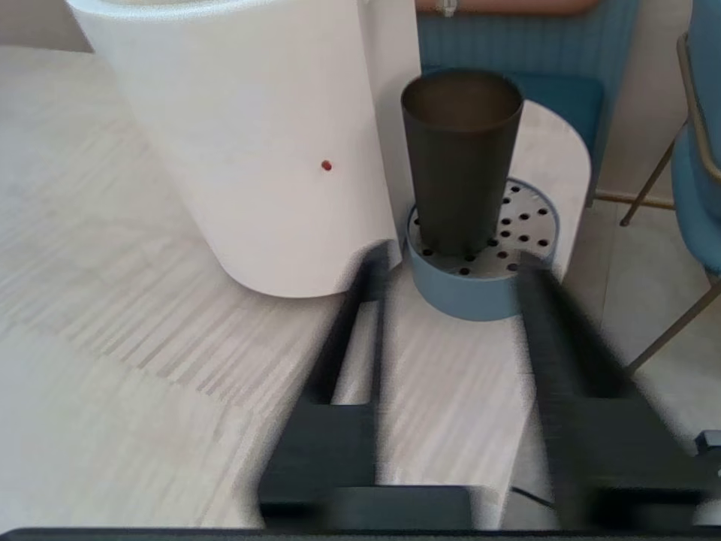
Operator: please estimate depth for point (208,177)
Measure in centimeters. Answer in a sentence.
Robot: Relative to the camera, point (208,177) sits at a depth of 33.7 centimeters.
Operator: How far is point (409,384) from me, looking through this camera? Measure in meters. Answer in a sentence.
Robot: Point (409,384) is at a depth of 0.355 meters.
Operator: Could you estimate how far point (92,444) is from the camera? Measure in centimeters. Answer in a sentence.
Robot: In this image, the depth of point (92,444) is roughly 37.6 centimeters.
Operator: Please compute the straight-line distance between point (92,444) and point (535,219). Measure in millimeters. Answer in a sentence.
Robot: In the real scene, point (92,444) and point (535,219) are separated by 377 millimeters, point to point.
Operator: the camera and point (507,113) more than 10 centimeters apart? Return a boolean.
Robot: true
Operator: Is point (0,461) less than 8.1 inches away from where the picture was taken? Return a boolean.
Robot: false
